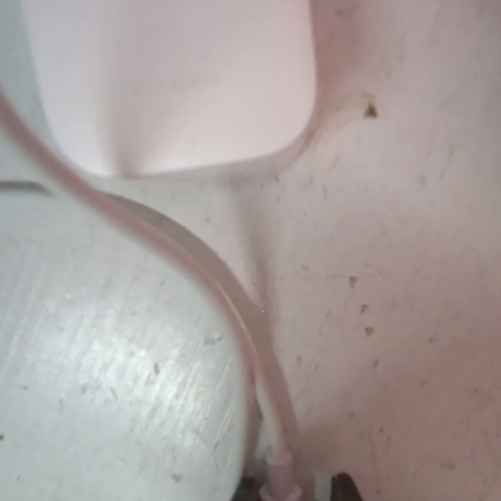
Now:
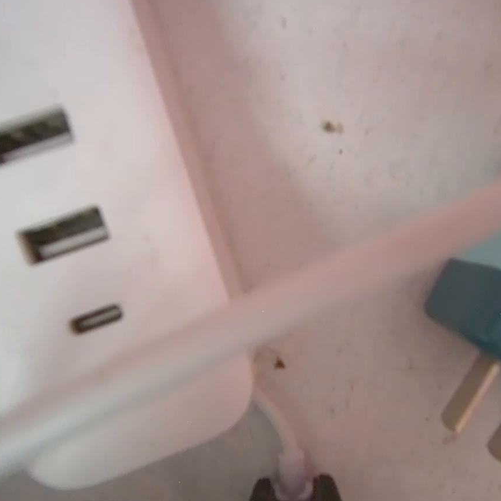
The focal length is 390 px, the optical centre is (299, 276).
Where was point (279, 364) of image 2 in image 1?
[371, 112]
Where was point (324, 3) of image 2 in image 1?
out of view
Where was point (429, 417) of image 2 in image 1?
out of view
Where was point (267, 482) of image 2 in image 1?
on the gripper
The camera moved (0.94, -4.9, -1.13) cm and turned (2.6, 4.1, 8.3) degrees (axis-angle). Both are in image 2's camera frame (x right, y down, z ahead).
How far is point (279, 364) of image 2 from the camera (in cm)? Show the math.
In image 1: (371, 112)
Lens distortion: small, but non-square pixels can throw off triangulation
Depth ≈ 9.4 cm
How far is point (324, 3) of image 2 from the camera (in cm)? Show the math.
In image 1: out of view, so can't triangulate
Depth ≈ 8.1 cm
